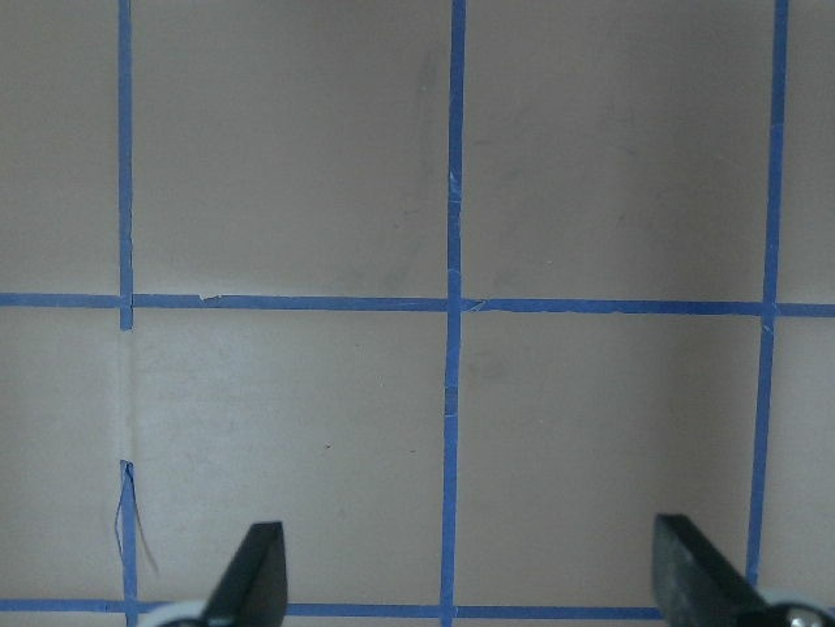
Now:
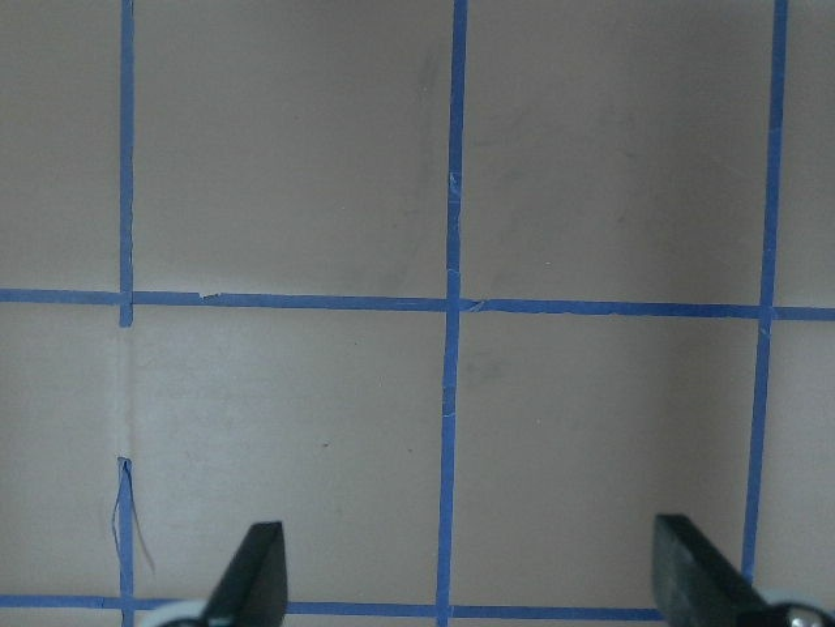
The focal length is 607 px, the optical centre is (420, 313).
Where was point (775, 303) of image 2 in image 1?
[778, 300]
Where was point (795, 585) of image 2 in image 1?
[800, 583]
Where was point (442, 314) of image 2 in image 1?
[444, 314]
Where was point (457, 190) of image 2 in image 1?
[457, 189]
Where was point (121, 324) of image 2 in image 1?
[122, 327]
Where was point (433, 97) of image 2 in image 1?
[433, 96]
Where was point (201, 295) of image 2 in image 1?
[202, 298]
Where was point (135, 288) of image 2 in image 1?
[135, 290]
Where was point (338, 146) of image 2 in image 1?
[337, 147]
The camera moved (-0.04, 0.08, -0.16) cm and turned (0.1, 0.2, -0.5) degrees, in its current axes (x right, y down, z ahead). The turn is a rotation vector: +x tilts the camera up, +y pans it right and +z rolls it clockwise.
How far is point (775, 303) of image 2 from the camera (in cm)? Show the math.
Same point in image 1: (778, 300)
Lens distortion: small
Corrected for the turn = (778, 300) rotated by (-0.1, -0.2, 0.5) degrees = (775, 304)
Parallax in y = 304 − 303 = 1 px, too small to triangulate
Estimated depth ≈ 46.0 cm
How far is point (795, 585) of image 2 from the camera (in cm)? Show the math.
Same point in image 1: (800, 583)
Lens distortion: small
Corrected for the turn = (800, 583) rotated by (-0.1, -0.2, 0.5) degrees = (795, 587)
Parallax in y = 587 − 585 = 2 px, too small to triangulate
Estimated depth ≈ 47.6 cm
